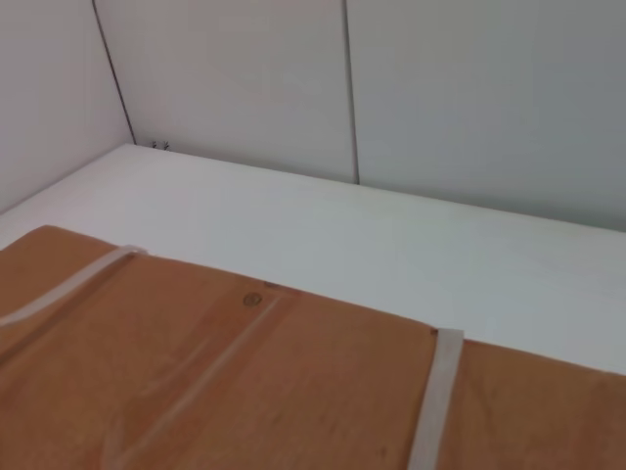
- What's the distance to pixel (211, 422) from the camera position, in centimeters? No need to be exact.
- 39 centimeters
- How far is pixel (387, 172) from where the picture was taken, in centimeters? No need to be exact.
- 64 centimeters
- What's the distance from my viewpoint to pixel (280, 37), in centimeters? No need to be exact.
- 61 centimeters
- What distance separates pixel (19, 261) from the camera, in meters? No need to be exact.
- 0.59 meters
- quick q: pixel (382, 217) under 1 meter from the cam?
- Yes
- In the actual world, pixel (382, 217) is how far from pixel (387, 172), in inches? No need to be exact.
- 3 inches
